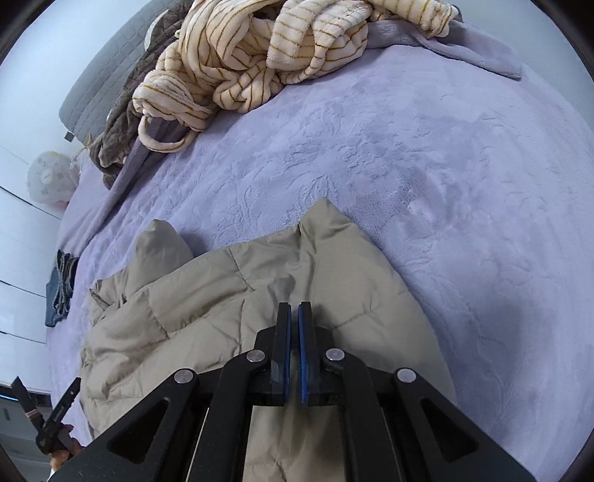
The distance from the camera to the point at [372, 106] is 8.2 inches.
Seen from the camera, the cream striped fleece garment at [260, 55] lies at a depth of 10.8 inches.
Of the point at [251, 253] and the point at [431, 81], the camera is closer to the point at [251, 253].
